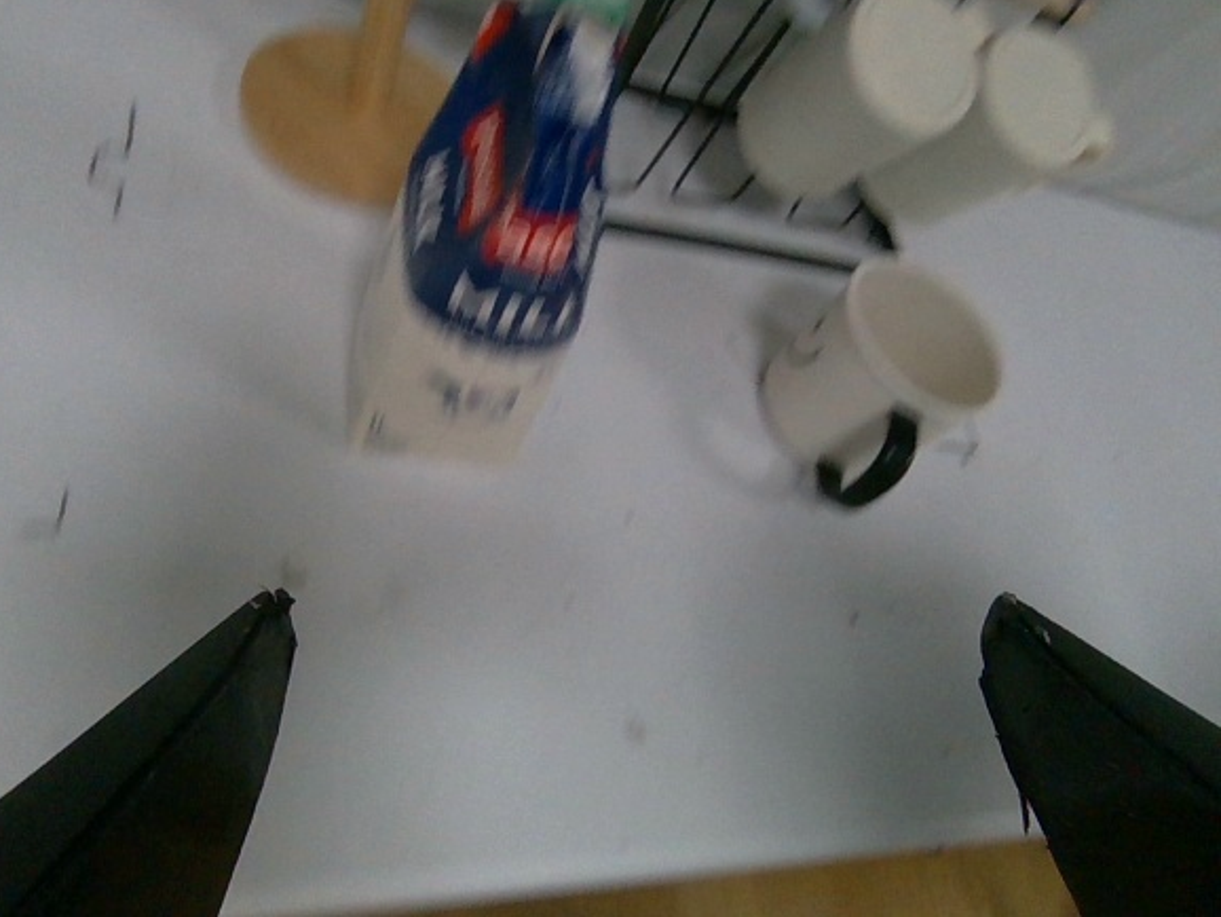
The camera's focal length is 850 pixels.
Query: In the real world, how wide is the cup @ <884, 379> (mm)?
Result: 78
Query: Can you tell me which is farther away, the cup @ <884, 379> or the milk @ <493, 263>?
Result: cup
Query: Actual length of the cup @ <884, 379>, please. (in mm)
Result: 119
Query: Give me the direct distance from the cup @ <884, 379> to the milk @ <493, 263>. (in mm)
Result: 218
